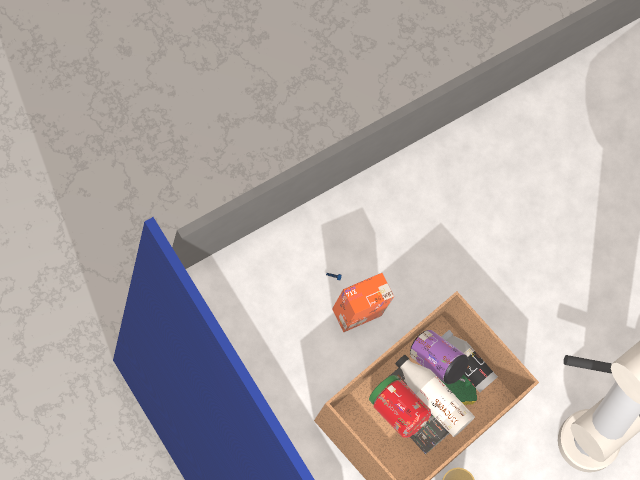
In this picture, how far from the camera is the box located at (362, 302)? 4.68 m
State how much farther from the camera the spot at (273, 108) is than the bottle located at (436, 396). 0.99 m
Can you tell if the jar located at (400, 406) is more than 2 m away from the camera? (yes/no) yes
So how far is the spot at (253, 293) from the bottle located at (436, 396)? 0.48 m
